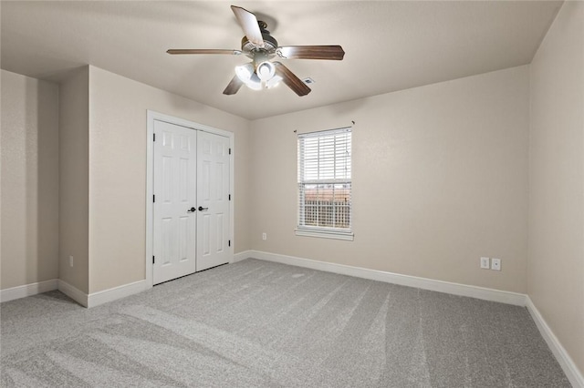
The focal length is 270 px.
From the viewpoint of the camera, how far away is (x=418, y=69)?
2.95 meters

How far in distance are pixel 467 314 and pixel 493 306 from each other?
440mm

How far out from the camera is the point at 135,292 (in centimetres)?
326

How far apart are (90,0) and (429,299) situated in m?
4.13

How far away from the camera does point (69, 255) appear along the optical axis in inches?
125

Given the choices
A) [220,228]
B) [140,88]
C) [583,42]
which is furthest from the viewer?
[220,228]

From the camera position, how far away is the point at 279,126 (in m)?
4.70

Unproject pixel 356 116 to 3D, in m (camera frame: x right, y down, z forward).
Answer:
(0.94, -1.14, 3.92)

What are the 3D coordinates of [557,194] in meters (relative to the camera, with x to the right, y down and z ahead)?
(2.04, 0.00, 2.06)

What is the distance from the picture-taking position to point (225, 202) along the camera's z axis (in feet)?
14.9

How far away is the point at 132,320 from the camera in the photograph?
2520 mm

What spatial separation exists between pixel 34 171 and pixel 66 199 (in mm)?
473

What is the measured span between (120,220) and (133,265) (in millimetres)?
577

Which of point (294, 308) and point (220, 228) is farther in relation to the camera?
point (220, 228)

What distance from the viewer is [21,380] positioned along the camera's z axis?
1708 mm

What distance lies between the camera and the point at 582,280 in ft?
5.29

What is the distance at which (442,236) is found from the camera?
3.29 m

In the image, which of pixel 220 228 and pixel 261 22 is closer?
pixel 261 22

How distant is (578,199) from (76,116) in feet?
15.1

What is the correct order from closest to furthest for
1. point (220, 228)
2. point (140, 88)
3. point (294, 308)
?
1. point (294, 308)
2. point (140, 88)
3. point (220, 228)

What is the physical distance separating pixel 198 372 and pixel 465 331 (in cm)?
219

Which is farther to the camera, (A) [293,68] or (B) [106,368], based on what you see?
(A) [293,68]

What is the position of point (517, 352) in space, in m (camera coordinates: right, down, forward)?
(1.71, 1.20, 2.02)
